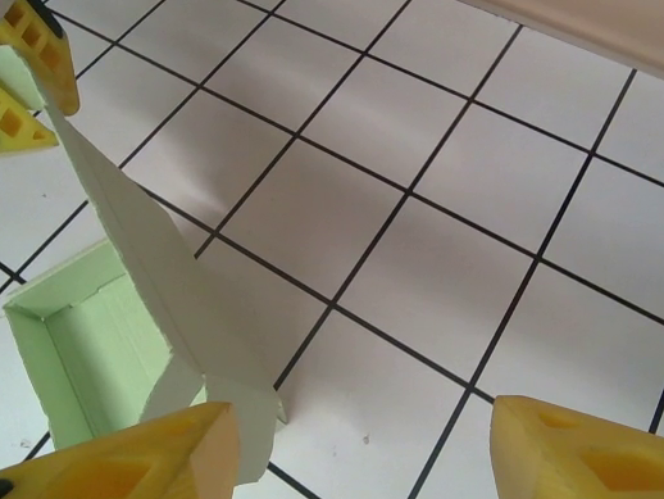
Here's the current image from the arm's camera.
Checking: how far is the spot at [373, 175] from my camera right now?
A: 18.4cm
B: 75.4cm
C: 152.8cm
D: 37.2cm
Answer:
D
What's the camera's distance to the spot at [285, 320]?
A: 15.7cm
B: 33.0cm
Answer:
B
Does the spot at [555, 370] lie farther from the camera than the spot at [426, 152]?
A: No
B: Yes
Answer:
A
Which is further into the scene, the spot at [348, 379] or the spot at [391, 119]?
A: the spot at [391, 119]
B: the spot at [348, 379]
Answer:
A
